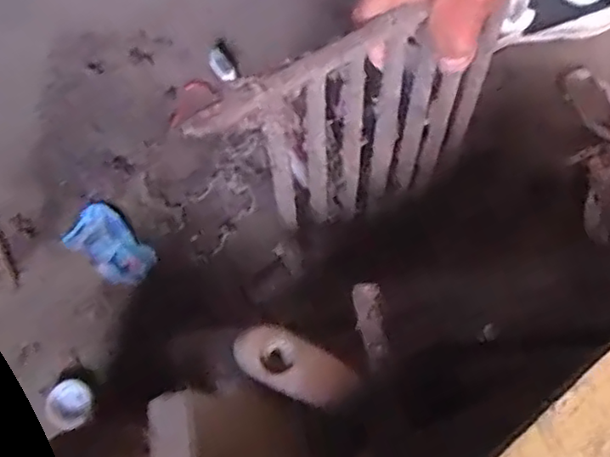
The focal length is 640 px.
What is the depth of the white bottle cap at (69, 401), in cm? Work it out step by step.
Edge pixels: (69, 378), (69, 430)
Physical size ≈ 3.9 cm
Size in the image = 430 - 378 = 52 px
Depth = focal length × physical size / size in the image = 640 × 3.9 / 52 = 48.0 cm
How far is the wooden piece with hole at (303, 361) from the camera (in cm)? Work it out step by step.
Edge pixels: (237, 336), (349, 394)
Physical size ≈ 6.4 cm
Size in the image = √((349 - 237)² + (394 - 336)²) = 126 px
Depth = focal length × physical size / size in the image = 640 × 6.4 / 126 = 32.5 cm
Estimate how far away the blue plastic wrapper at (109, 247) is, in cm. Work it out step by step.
Edge pixels: (79, 214), (149, 271)
Physical size ≈ 7.2 cm
Size in the image = √((149 - 79)² + (271 - 214)²) = 90 px
Depth = focal length × physical size / size in the image = 640 × 7.2 / 90 = 51.2 cm
